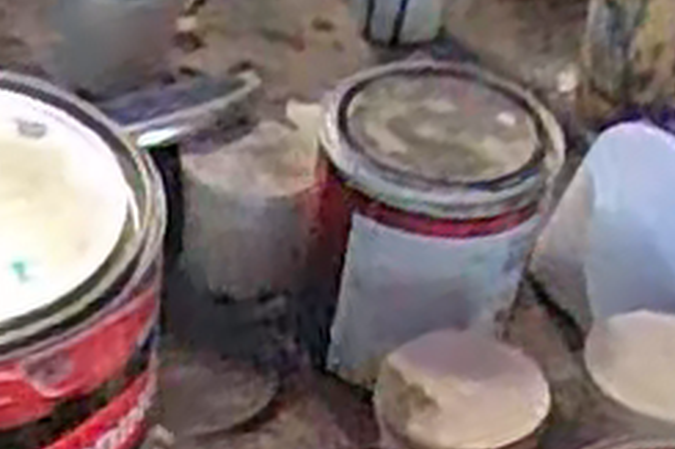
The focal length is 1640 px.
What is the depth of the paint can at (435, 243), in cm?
78.5
